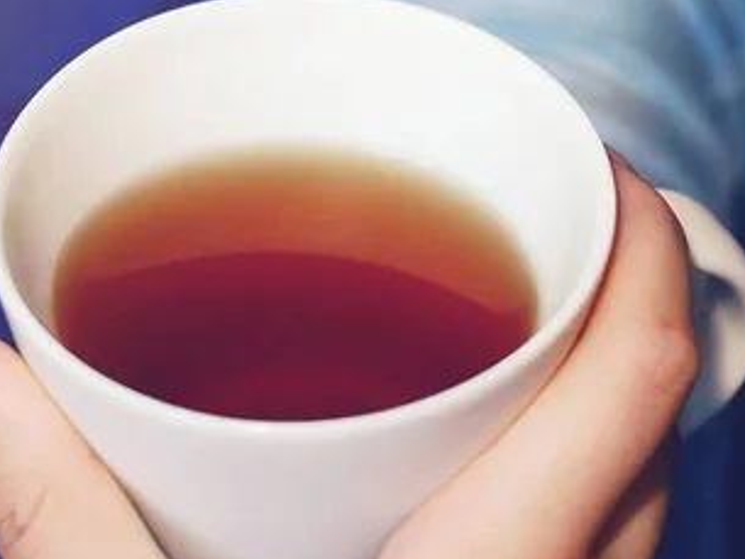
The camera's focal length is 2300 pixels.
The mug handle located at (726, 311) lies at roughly 36 cm from the camera.
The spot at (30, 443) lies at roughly 33 cm from the camera.
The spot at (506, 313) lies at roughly 35 cm from the camera.
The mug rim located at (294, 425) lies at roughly 29 cm from the camera.
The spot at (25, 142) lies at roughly 34 cm from the camera.
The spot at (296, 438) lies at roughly 30 cm from the camera.
